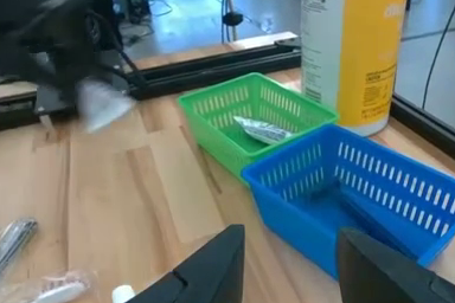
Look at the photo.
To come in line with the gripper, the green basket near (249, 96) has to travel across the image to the right.
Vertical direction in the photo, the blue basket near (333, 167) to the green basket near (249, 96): up.
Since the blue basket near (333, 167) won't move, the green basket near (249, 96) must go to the right in the image to meet it.
